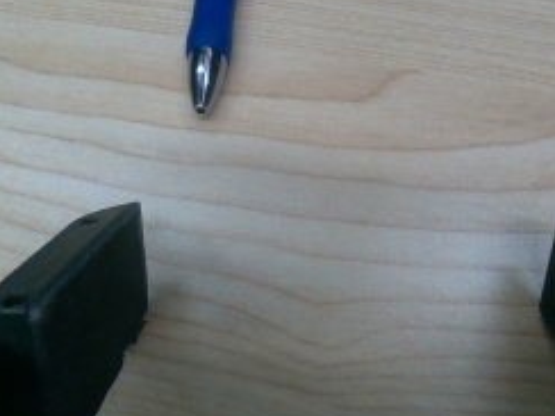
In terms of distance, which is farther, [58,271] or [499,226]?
[499,226]

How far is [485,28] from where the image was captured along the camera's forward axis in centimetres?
13.6

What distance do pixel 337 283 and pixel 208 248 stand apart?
1.15 inches

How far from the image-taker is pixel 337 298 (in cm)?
10.4

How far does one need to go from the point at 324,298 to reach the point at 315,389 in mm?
18

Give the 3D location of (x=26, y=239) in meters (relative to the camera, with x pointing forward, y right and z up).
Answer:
(0.111, -0.056, -0.007)

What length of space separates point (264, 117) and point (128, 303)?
0.061 metres

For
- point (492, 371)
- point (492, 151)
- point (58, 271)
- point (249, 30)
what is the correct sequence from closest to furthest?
1. point (58, 271)
2. point (492, 371)
3. point (492, 151)
4. point (249, 30)

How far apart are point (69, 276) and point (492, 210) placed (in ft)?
0.293

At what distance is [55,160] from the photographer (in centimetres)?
12.0

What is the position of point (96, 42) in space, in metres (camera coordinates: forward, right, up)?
(0.138, -0.050, 0.046)

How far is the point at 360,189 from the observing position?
0.373 ft

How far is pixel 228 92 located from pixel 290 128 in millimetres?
20

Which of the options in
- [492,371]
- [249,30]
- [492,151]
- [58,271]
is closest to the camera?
[58,271]

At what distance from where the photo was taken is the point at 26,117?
126 millimetres

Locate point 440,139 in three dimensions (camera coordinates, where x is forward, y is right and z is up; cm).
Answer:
(11.9, 4.0, 1.7)

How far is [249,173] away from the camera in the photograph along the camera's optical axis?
11.6 centimetres

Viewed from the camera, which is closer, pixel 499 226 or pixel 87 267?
pixel 87 267

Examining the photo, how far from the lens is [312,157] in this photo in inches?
4.64

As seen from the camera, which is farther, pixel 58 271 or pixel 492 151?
pixel 492 151

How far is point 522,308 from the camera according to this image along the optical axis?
10.2 cm

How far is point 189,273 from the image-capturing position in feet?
0.351
